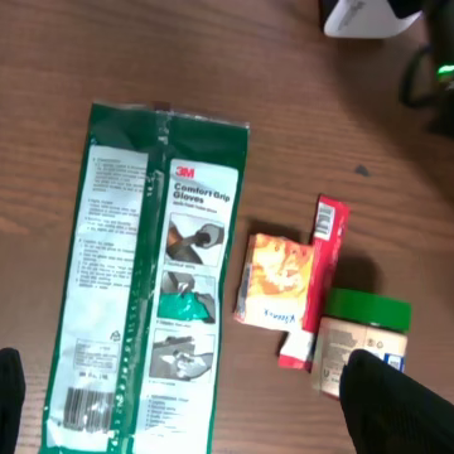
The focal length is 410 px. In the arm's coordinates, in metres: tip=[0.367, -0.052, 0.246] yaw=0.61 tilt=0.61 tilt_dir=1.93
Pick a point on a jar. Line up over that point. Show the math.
Jar: pixel (366, 322)
Spot straight below the gripper: (125, 308)
Error right in the image: about 0.179 m
Error up in the image: about -0.007 m
Image right, in the arm's axes = (cos(yaw), sin(yaw)) = (cos(0.61), sin(0.61)) = (0.820, 0.573)
Image up, in the arm's axes = (-sin(yaw), cos(yaw)) = (-0.573, 0.820)
Move = error right * image right + error up * image up = 0.179 * (0.820, 0.573) + (-0.007) * (-0.573, 0.820) = (0.151, 0.097) m
New position = tip + move = (0.367, -0.052) + (0.151, 0.097) = (0.518, 0.045) m
Length of the move = sqrt(0.151^2 + 0.097^2) = 0.179 m
Lined up already (within 0.02 m)? 0.179 >= 0.02, so no
